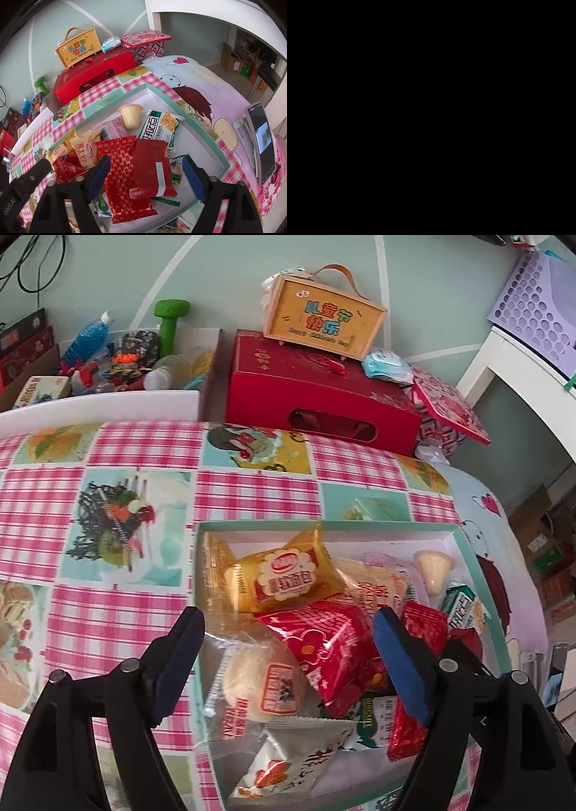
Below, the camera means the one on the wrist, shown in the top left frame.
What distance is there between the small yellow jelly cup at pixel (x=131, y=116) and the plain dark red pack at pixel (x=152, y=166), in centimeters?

Roughly 10.0 cm in a straight line.

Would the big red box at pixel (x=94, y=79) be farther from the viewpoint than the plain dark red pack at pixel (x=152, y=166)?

Yes

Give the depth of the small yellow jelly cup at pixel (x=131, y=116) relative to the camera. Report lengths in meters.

It's about 0.191 m away.

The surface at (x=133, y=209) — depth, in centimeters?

The camera is 11.0 cm from the surface at (x=133, y=209).

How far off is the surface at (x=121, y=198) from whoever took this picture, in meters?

It's 0.117 m away.

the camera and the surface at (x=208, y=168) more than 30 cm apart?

No

